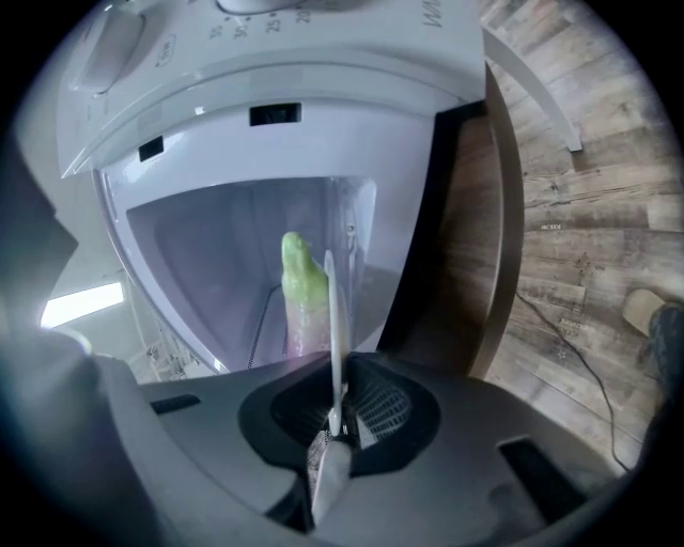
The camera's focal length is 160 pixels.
- Of the spot at (259, 345) and the spot at (453, 216), which lies nearer to the camera?
- The spot at (453, 216).
- How far from the camera would you say the spot at (295, 174) is in centimetres?
- It's 7.1 cm away.
- How much distance separates the camera from the spot at (401, 181) in centimetres?
- That's 7.8 cm.
- Hey, which is nearer the camera, the spot at (212, 283) or the spot at (456, 219)?
- Closer: the spot at (456, 219)
- From where this photo was taken, how far away is the spot at (270, 256) in centimetres?
- It's about 37.1 cm away.
- How far is the spot at (401, 181) from the spot at (259, 345) in centimetres?
- Roughly 33.4 cm.
- Tell me the distance between the spot at (270, 256) and the spot at (456, 219). Use centimetres.
- Looks like 37.7 cm.
